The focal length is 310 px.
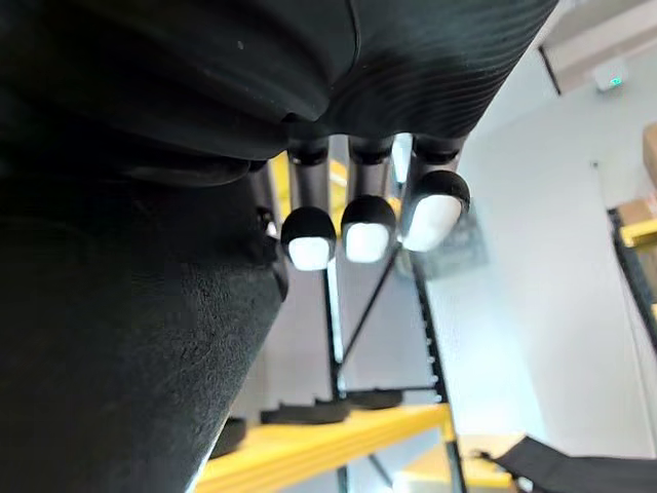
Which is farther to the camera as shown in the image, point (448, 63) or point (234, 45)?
point (448, 63)

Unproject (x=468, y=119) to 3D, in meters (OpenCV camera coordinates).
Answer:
(0.041, -0.039, 0.087)

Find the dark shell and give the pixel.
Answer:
(123, 308)

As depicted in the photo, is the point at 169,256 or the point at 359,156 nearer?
the point at 169,256

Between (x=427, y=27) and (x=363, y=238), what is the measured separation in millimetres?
69

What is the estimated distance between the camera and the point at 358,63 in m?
0.066

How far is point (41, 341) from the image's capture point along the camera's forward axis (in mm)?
61

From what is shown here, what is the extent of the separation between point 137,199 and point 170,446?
62 mm

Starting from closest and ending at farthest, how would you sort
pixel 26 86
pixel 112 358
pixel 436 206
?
1. pixel 26 86
2. pixel 112 358
3. pixel 436 206

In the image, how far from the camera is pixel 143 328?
73 mm

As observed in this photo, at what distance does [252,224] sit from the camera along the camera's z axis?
8.6cm

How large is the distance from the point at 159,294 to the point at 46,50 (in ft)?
0.168

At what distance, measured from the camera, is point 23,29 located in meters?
0.039

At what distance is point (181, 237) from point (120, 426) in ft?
0.146

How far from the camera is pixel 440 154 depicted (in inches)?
4.06

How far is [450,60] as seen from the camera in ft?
0.225

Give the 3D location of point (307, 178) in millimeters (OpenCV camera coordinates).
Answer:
(-5, -30, 113)

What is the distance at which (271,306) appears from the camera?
100mm
